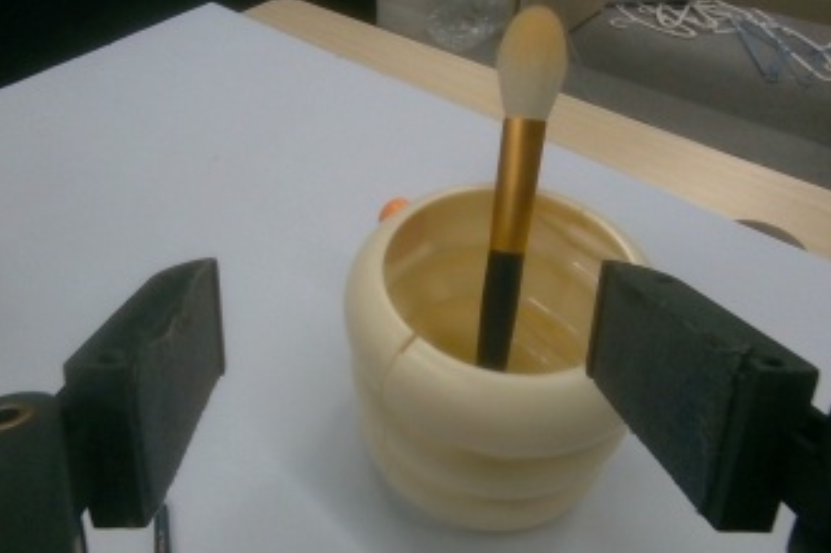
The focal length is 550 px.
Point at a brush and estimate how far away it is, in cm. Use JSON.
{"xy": [531, 59], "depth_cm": 17.3}
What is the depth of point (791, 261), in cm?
30.0
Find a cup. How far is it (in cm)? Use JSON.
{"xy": [491, 443], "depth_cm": 15.5}
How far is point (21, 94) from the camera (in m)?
0.463
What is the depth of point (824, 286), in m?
0.288
